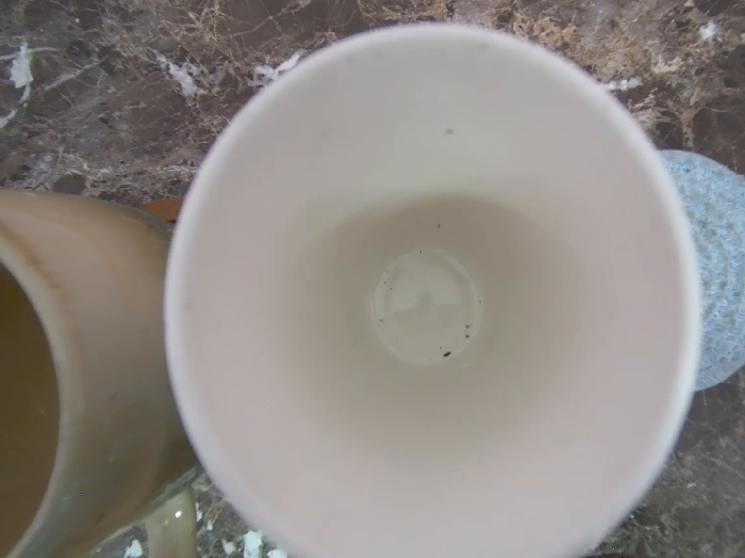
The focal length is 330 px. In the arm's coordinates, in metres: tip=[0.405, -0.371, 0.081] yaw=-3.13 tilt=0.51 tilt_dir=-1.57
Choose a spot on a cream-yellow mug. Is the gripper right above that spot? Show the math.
Cream-yellow mug: pixel (91, 353)
Spot straight below the gripper: (414, 406)
Offset right in the image ≈ -0.071 m
Offset up in the image ≈ 0.037 m
Image right, in the arm's axes = (cos(yaw), sin(yaw)) = (cos(-3.13), sin(-3.13)) = (-1.000, -0.012)
Image up, in the arm's axes = (-sin(yaw), cos(yaw)) = (0.012, -1.000)
Move = offset right × image right + offset up × image up = -0.071 × (-1.000, -0.012) + 0.037 × (0.012, -1.000) = (0.071, -0.036) m
New position = tip + move = (0.405, -0.371) + (0.071, -0.036) = (0.476, -0.407) m
Length of the move = √(0.071² + (-0.036)²) = 0.080 m
Lined up (within 0.02 m)? 0.080 ≥ 0.02, so no
